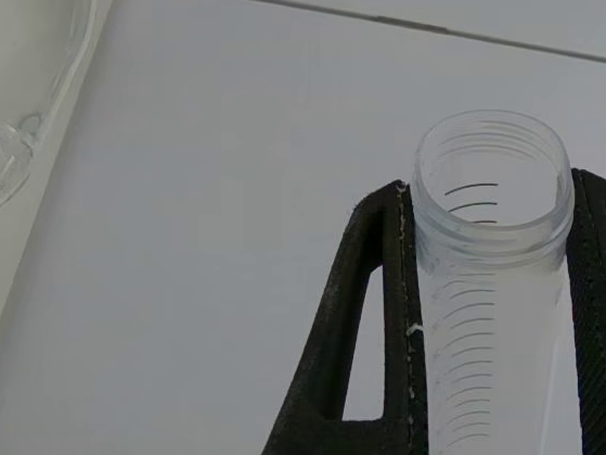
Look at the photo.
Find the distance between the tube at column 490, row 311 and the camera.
156 mm

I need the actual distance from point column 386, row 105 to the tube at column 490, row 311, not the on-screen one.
269 mm

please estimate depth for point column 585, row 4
429 mm

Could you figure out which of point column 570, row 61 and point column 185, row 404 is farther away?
point column 570, row 61

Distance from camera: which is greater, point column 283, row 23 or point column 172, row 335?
point column 283, row 23

